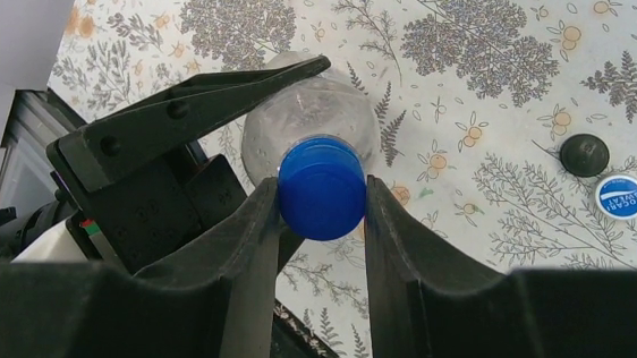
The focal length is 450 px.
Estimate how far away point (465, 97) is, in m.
0.345
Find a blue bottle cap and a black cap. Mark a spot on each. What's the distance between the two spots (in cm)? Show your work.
Blue bottle cap: at (620, 195), depth ≈ 28.3 cm
Black cap: at (583, 154), depth ≈ 29.7 cm
Gap in the image plane ≈ 3.0 cm
Depth gap = 29.7 − 28.3 = 1.4 cm
Distance = √(gap in the image plane² + depth gap²) = √(3.0² + 1.4²) = 3.3 cm
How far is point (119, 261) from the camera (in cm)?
16.5
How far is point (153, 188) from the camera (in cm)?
19.1
